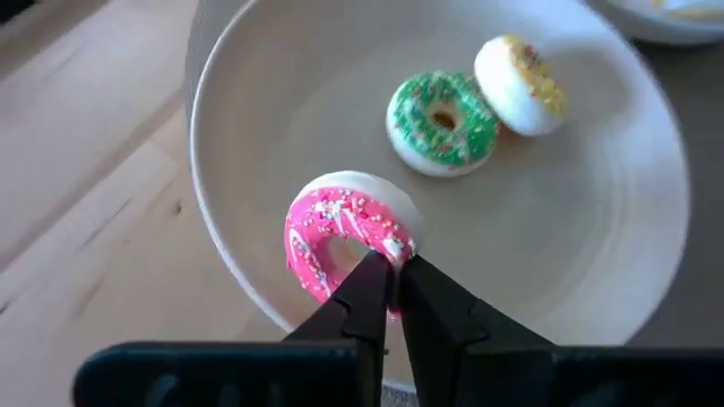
**I'm about to grab the yellow donut at 519,83. How wide is it? In cm, please. Answer in JSON.**
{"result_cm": 5}

**Along the viewing direction, how far away is the yellow donut at 519,83? In cm, please. Answer in JSON.**
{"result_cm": 15}

**Please determine how far apart the green donut at 444,121 and the yellow donut at 519,83 are. In cm, please. Answer in JSON.**
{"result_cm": 3}

